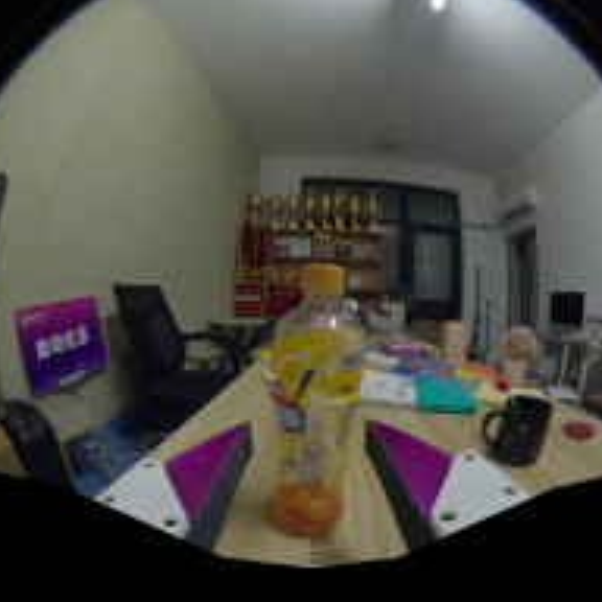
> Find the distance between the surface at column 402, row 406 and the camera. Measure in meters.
0.465 meters
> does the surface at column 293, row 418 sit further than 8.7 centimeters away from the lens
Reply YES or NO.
YES
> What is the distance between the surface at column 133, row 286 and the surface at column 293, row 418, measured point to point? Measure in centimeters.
155.5 centimeters
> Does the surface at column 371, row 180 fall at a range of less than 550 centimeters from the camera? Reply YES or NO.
YES
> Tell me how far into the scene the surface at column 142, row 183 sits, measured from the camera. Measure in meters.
1.531 meters
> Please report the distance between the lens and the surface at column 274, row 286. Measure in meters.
3.377 meters
